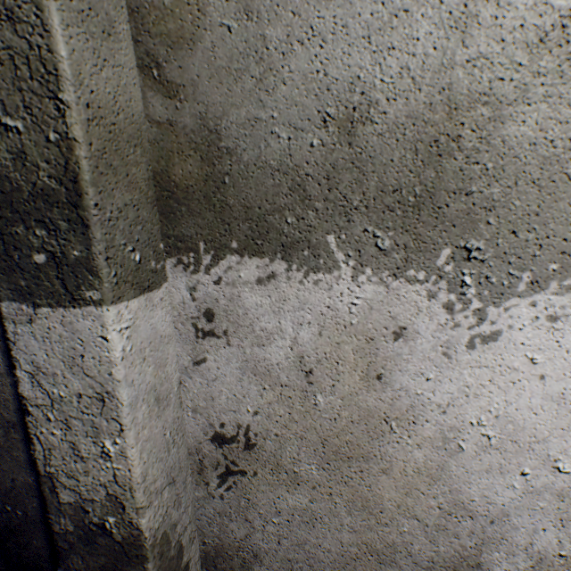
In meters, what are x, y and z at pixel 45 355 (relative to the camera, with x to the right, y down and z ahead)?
(-0.52, 0.15, 0.62)

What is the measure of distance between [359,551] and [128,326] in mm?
930

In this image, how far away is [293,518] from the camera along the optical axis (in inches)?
34.1

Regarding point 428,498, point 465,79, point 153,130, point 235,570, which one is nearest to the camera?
point 465,79

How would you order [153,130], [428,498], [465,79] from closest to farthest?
1. [465,79]
2. [153,130]
3. [428,498]

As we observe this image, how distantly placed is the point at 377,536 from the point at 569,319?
0.78 meters

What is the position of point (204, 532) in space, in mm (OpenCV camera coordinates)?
(-261, 797, 922)

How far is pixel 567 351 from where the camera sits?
67 cm

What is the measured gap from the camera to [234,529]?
0.90 m

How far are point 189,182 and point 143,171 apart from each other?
0.11 m

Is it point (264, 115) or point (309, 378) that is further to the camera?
point (309, 378)

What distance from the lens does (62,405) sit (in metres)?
0.64

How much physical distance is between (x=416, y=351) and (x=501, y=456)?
0.36m

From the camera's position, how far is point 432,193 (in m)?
0.65

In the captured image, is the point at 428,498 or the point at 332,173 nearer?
the point at 332,173

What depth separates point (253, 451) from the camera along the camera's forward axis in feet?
2.77

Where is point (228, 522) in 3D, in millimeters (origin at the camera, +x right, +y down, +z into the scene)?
(-179, 748, 902)

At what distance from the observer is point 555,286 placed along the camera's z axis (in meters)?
0.65

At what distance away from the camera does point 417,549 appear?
0.82 meters

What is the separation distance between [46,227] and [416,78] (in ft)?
2.66

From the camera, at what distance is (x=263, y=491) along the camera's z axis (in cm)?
86

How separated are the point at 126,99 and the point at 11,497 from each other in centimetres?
138

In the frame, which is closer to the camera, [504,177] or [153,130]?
[504,177]
